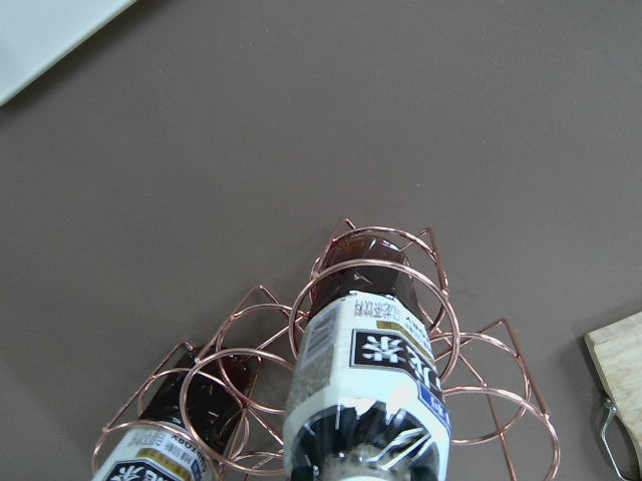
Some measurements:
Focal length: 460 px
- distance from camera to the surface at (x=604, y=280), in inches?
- roughly 13.8 inches
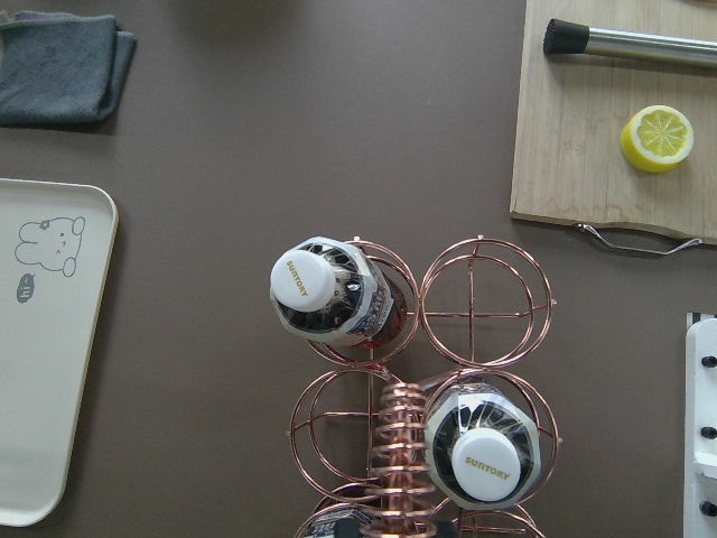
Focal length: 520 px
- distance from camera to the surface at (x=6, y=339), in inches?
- roughly 18.9 inches
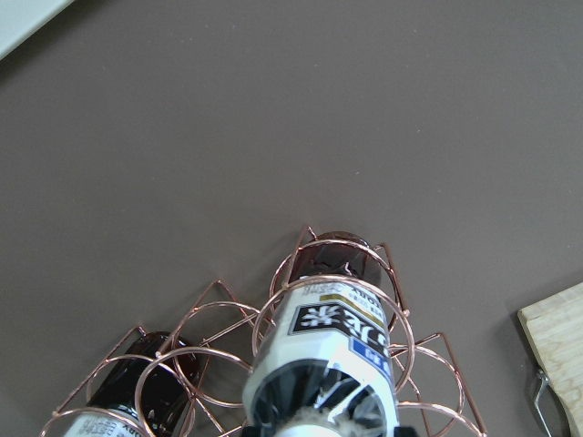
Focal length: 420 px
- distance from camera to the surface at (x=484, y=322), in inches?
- roughly 14.1 inches
